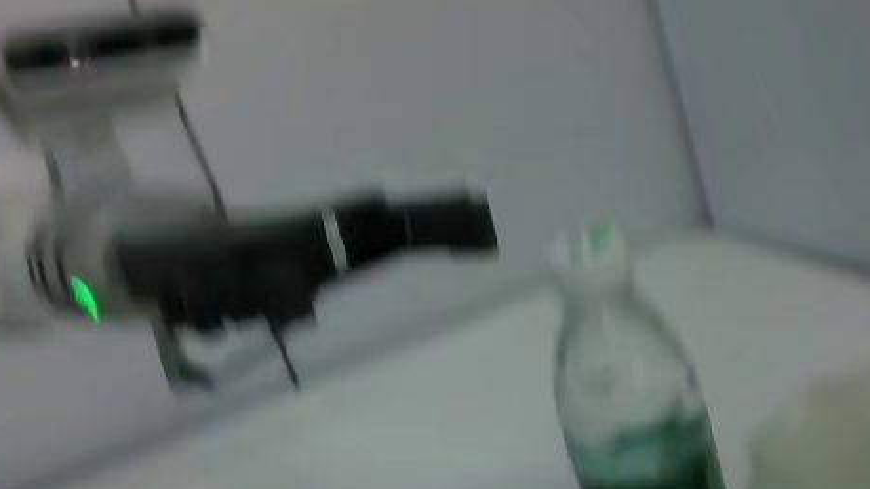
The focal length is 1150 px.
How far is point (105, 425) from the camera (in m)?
0.824
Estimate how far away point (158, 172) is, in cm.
78.9
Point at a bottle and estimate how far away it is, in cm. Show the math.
Location: (646, 457)
Edge pixels: (564, 437), (700, 394)
Apparent span = sqrt((700 - 564)^2 + (437 - 394)^2) = 143 px
True span: about 5.6 cm
Distance from the camera = focal length * true span / apparent span = 1150 * 5.6 / 143 = 45.0 cm
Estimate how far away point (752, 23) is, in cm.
77.4
